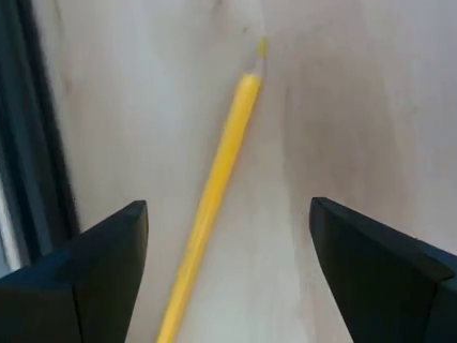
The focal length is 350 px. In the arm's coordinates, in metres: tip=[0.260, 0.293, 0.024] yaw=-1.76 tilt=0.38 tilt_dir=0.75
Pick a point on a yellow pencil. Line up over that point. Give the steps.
Yellow pencil: pixel (252, 78)
Where the gripper would land: (243, 193)
Gap right in the picture ≈ 0.004 m
Gap up in the picture ≈ 0.044 m
Picture right, in the arm's axes = (cos(yaw), sin(yaw)) = (cos(-1.76), sin(-1.76)) = (-0.188, -0.982)
Picture up, in the arm's axes = (-sin(yaw), cos(yaw)) = (0.982, -0.188)
Move = gap right × picture right + gap up × picture up = 0.004 × (-0.188, -0.982) + 0.044 × (0.982, -0.188) = (0.042, -0.012) m
Goal = tip + move = (0.260, 0.293) + (0.042, -0.012) = (0.302, 0.281) m
Length of the move = √(0.042² + (-0.012)²) = 0.044 m
Lined up before the move (within 0.02 m)? 0.044 ≥ 0.02, so no
